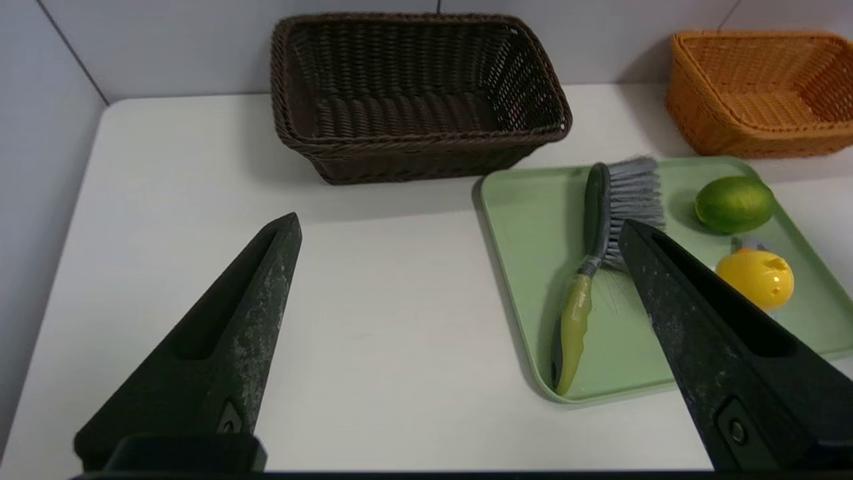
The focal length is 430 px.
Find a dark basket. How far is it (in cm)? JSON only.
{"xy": [418, 97], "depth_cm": 56.5}
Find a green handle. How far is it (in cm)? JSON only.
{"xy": [578, 304], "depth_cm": 40.5}
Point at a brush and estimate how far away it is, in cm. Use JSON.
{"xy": [623, 184], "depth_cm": 46.7}
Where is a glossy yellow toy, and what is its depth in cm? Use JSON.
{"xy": [756, 272], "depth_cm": 34.5}
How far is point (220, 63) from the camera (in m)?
0.510
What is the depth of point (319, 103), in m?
0.533
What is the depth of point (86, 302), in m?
0.391
